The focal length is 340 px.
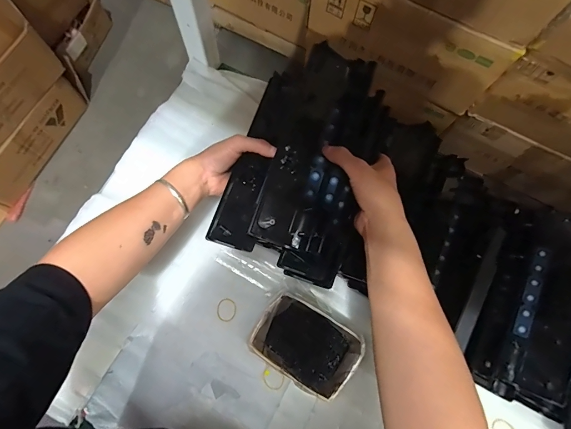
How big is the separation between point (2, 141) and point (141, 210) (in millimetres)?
1144

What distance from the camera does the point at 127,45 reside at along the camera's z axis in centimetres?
158.5

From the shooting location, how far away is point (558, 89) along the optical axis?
2.759 feet

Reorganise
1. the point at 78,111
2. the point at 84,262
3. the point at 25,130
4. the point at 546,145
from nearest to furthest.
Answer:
the point at 84,262
the point at 546,145
the point at 25,130
the point at 78,111

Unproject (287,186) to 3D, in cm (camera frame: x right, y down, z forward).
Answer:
(0.2, -3.3, 39.5)

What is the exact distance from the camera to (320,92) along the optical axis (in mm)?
415

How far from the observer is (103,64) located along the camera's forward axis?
5.097 feet

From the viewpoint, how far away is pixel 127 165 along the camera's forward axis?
0.545 m

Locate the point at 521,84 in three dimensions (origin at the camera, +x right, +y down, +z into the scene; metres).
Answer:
(0.618, -0.342, 0.886)

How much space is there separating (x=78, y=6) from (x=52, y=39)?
7.24 inches

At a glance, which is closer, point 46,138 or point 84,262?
point 84,262

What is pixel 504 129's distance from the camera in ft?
3.526

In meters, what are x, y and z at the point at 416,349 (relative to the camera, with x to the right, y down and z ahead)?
(0.107, 0.109, 0.282)

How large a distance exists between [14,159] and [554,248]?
62.11 inches

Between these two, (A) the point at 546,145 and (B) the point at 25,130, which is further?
(B) the point at 25,130

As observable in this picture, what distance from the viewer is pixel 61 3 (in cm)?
130.1

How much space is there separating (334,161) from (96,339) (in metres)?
0.412

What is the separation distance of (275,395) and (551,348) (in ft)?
1.169

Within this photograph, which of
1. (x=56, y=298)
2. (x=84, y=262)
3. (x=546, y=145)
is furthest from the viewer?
(x=546, y=145)

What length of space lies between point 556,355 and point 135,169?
2.088ft

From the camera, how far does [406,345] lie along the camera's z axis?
288mm

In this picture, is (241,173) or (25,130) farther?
(25,130)

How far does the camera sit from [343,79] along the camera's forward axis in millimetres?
420
